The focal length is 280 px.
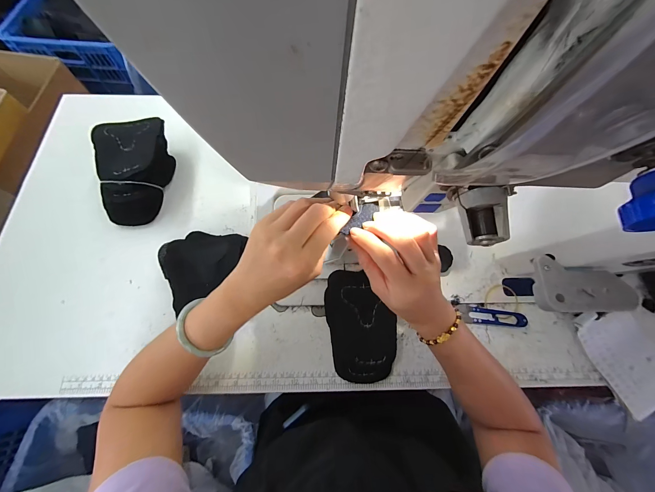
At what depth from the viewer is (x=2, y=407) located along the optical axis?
19.56 inches

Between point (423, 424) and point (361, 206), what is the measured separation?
421 mm

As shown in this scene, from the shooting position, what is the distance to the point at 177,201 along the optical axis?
478 millimetres

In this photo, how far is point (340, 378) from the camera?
15.27 inches

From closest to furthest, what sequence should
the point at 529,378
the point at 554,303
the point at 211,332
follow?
the point at 211,332, the point at 554,303, the point at 529,378

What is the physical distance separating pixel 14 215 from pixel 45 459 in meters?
0.44

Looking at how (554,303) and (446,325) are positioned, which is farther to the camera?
(554,303)

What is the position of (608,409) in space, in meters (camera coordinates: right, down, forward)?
(0.512, 0.298, 0.510)

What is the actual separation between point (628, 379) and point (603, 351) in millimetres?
42

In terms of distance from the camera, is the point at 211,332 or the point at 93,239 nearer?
the point at 211,332

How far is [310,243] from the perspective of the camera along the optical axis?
0.744 feet

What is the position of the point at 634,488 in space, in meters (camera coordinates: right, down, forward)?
(0.703, 0.554, 0.640)

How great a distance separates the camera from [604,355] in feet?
1.29

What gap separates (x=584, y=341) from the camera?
0.40 meters

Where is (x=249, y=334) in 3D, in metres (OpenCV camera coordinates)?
(-0.112, 0.127, 0.403)

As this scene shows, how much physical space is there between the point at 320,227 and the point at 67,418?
650mm

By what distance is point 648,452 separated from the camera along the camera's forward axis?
2.027 ft

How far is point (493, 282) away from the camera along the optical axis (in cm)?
43.5

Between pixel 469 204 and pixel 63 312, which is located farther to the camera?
pixel 63 312

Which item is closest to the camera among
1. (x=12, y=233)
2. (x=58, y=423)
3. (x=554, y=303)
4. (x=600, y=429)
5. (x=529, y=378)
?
(x=554, y=303)

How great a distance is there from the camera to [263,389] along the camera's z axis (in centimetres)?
38.1

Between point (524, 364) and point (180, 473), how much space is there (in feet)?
1.45

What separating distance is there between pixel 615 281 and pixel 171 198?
0.65 m
